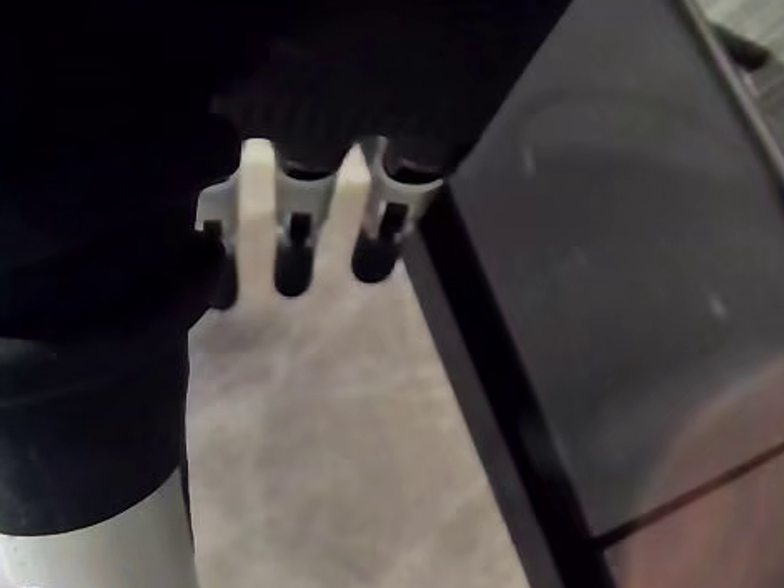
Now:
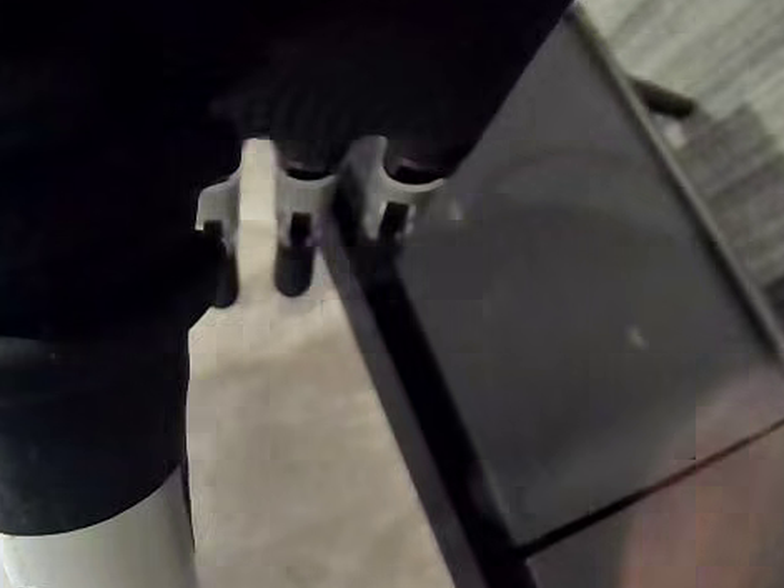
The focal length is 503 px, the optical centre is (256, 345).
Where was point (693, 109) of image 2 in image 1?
[767, 58]
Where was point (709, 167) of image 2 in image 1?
out of view
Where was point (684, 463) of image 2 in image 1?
[770, 444]
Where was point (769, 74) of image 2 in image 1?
out of view
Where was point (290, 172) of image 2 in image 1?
on the gripper
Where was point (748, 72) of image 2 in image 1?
out of view
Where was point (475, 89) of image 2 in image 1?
on the gripper
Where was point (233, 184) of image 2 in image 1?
on the gripper
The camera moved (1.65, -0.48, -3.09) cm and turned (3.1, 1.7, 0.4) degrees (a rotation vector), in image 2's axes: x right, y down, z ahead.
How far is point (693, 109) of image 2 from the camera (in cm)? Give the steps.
In image 1: (767, 58)
Lens distortion: too large to triangulate
Depth: about 58.7 cm
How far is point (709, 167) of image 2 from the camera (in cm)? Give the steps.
In image 1: out of view, so can't triangulate
Depth: about 58.3 cm
